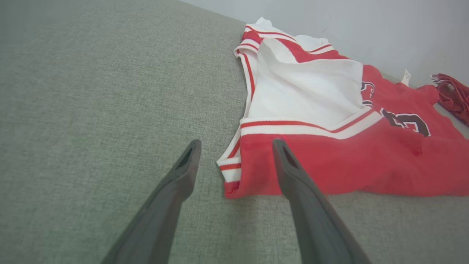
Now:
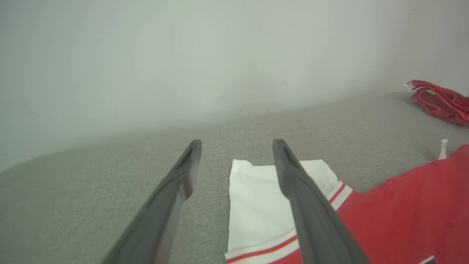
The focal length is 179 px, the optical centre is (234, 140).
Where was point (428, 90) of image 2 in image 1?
[449, 84]
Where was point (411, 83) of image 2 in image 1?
[436, 76]
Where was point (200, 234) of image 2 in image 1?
[228, 53]
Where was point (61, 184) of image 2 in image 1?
out of view
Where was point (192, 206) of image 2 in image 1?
[226, 40]
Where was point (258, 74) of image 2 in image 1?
[307, 9]
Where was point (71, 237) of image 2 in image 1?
[117, 13]
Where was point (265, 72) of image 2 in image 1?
[315, 9]
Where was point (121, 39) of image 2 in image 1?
out of view
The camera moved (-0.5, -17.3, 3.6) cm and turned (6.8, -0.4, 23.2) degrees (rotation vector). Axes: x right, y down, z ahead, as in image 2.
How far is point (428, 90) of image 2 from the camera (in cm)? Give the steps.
Match in image 1: (449, 84)
Lens distortion: too large to triangulate
Estimated depth ≈ 39.6 cm
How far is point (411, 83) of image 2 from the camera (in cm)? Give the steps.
Match in image 1: (436, 76)
Lens distortion: too large to triangulate
Estimated depth ≈ 43.0 cm
